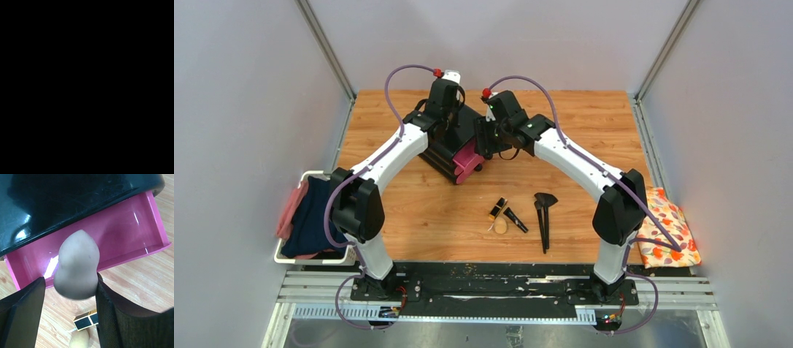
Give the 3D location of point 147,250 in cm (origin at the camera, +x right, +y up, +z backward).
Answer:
(6.5, 1.1, -17.4)

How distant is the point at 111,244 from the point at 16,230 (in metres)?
0.107

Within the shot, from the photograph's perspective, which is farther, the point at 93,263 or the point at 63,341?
the point at 63,341

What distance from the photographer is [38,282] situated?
0.122 meters

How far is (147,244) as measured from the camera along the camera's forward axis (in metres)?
0.180

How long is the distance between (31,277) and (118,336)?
0.164 meters

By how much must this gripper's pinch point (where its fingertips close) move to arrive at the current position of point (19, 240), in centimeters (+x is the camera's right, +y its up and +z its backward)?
(-4.9, 3.9, -0.2)

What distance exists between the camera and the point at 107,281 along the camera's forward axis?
1.062ft

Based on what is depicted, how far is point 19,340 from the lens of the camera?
0.261 ft

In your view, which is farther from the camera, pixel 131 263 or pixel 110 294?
pixel 131 263

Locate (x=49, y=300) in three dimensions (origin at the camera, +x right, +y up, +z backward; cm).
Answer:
(-8.7, -9.2, -35.8)

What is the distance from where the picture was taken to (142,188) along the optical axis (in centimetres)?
12.5

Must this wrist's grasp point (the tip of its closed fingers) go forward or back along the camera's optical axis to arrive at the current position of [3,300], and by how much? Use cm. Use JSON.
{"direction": "back", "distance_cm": 6.2}

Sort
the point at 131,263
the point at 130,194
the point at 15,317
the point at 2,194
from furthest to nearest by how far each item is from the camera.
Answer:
the point at 131,263
the point at 2,194
the point at 130,194
the point at 15,317

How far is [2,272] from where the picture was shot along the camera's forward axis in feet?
1.242

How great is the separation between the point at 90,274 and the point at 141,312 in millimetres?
61

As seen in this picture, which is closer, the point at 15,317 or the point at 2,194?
the point at 15,317

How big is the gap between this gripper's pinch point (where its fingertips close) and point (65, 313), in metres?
0.230

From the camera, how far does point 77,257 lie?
122 mm

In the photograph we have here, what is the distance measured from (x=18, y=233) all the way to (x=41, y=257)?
0.061 metres

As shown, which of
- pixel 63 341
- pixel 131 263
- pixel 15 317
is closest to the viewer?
pixel 15 317

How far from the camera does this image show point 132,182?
0.124m

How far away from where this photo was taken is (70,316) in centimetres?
35.1

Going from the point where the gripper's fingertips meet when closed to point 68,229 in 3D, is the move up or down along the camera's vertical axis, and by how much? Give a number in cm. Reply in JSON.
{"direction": "up", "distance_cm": 5.7}

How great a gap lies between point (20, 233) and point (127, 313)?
0.127 m

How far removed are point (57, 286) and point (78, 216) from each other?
6.3 cm

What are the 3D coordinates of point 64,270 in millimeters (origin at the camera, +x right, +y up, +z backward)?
(-19, -7, -126)
